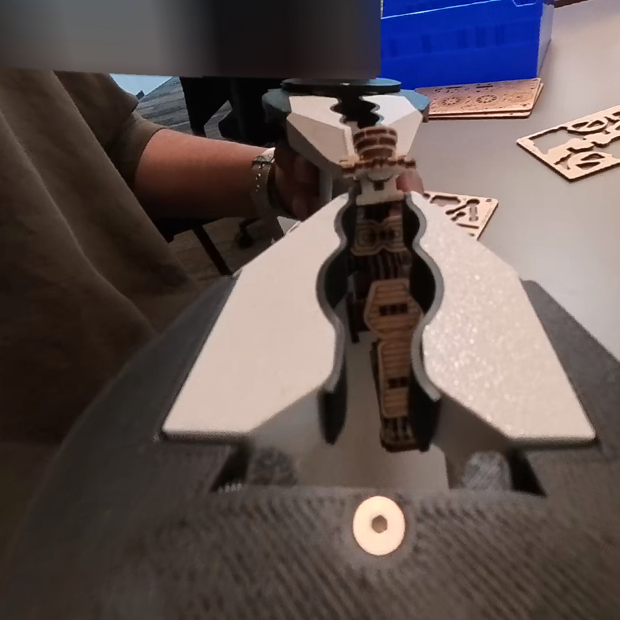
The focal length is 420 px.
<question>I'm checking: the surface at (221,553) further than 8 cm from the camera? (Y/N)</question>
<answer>N</answer>
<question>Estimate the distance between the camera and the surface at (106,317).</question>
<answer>27 cm</answer>
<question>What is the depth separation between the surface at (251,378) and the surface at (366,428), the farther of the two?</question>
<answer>16 cm</answer>
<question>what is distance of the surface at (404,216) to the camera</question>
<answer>12 cm</answer>
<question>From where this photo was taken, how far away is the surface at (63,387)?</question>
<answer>24 cm</answer>
